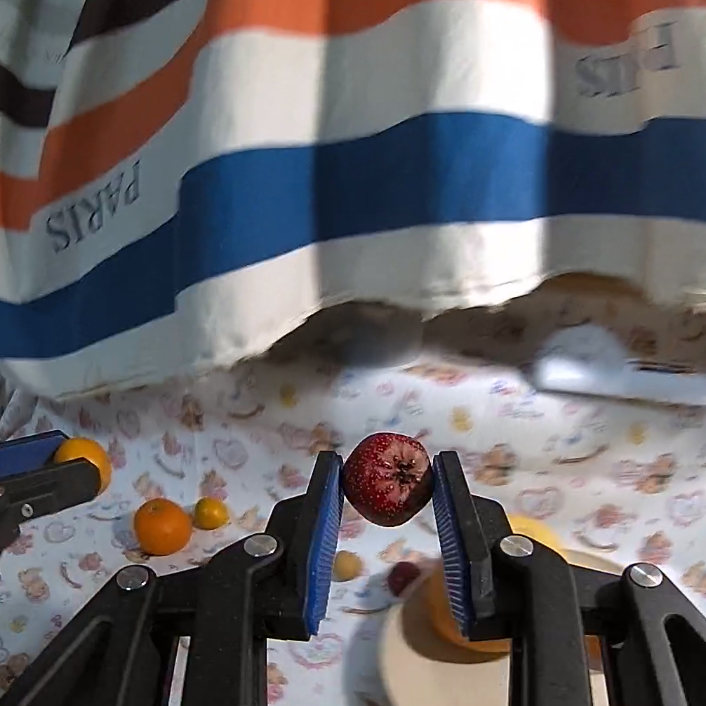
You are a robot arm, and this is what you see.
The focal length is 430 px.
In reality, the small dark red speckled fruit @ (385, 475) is 1 inch wide.
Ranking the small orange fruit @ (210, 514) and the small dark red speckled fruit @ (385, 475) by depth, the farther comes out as the small orange fruit.
